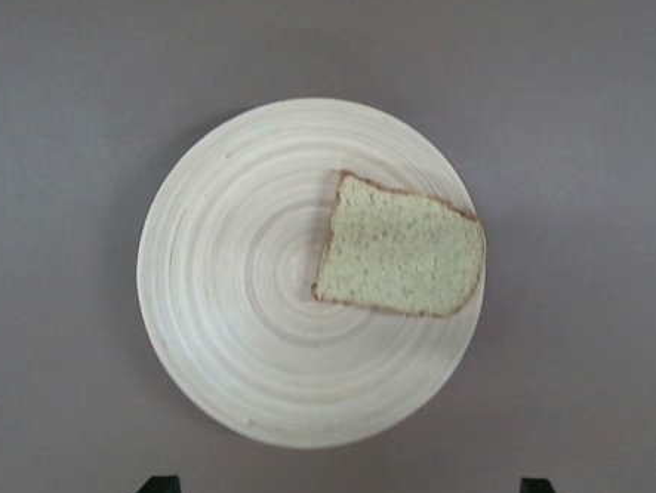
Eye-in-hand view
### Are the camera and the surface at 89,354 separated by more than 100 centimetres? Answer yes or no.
no

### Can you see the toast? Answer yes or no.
yes

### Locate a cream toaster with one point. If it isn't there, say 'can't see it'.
can't see it

